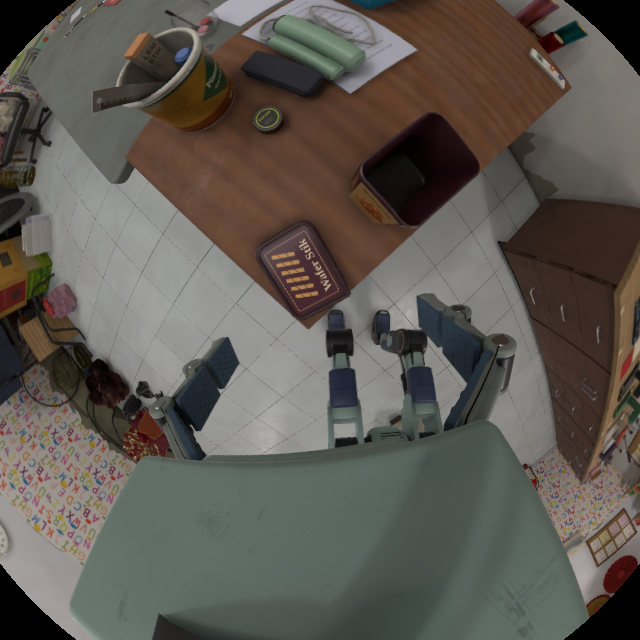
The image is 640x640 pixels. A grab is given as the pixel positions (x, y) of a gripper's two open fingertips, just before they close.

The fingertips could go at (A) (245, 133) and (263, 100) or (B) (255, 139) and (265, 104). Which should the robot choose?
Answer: B

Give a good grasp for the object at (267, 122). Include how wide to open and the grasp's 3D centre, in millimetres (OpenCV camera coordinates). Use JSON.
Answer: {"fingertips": [[251, 131], [288, 112]], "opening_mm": 74, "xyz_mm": [-89, -352, 324]}

